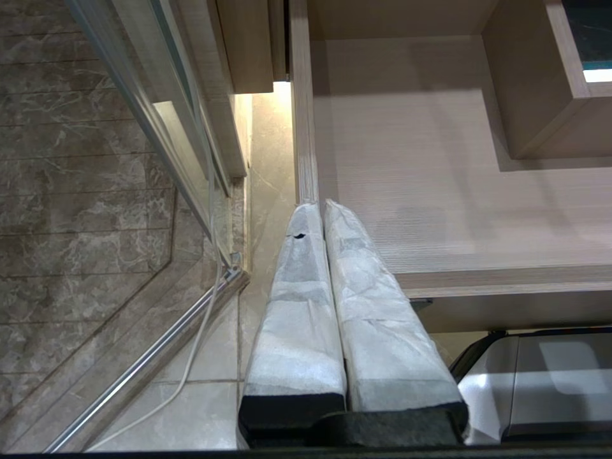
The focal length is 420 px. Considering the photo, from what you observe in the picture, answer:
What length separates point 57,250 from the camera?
1.426ft

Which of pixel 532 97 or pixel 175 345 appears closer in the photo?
pixel 532 97

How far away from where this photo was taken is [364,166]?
0.326 m

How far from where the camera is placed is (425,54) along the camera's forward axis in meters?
0.357

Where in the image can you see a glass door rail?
(144, 359)

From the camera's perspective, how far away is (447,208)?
1.027ft

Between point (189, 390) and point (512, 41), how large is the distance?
1.348 feet

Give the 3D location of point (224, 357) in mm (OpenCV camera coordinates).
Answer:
(-84, 131, 416)

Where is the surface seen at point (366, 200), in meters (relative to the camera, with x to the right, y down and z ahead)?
(0.045, -0.022, 0.315)

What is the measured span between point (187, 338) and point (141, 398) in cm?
7.2

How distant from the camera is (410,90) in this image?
13.67 inches

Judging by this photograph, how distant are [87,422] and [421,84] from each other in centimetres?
43.0

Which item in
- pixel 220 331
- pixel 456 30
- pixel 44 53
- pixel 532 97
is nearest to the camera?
pixel 532 97

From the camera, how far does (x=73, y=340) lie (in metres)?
0.402

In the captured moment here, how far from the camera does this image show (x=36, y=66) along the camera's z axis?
1.698ft

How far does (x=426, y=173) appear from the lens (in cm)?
32.3

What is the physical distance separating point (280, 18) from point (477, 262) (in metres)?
0.232

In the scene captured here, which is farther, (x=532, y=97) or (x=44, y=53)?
(x=44, y=53)
